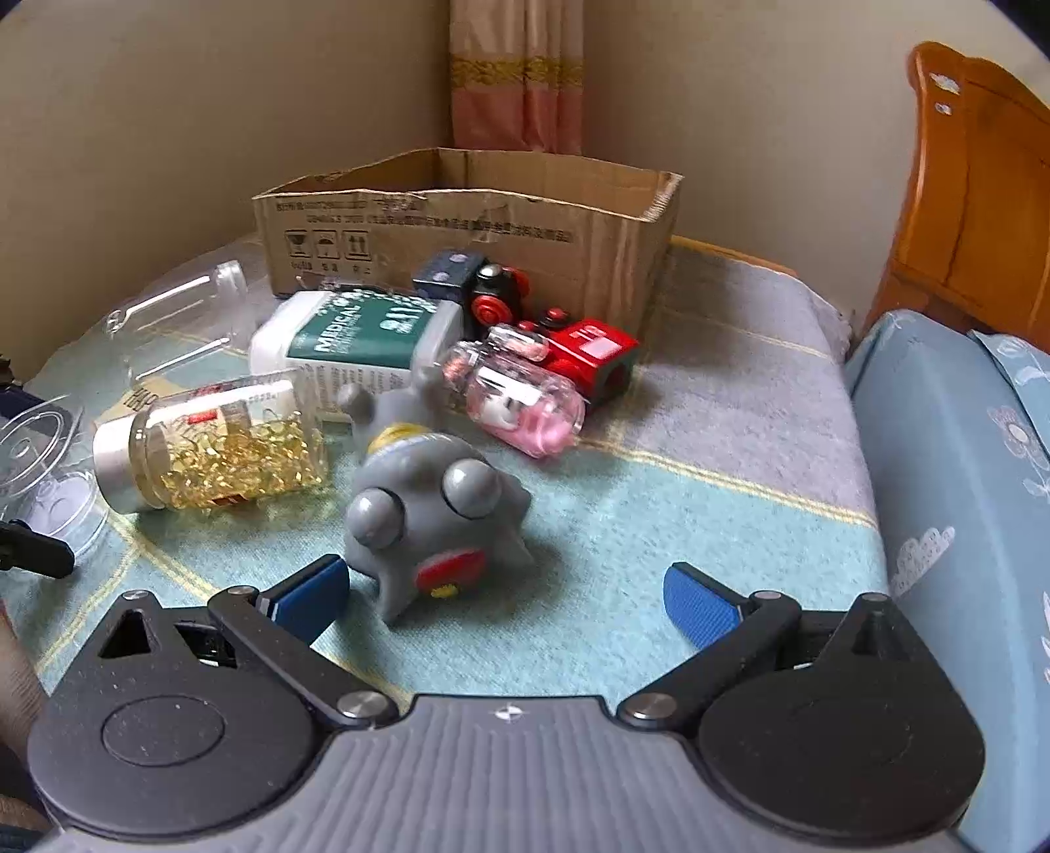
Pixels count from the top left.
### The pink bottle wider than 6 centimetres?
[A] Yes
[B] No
B

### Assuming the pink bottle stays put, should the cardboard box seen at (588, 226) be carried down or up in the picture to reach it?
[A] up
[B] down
B

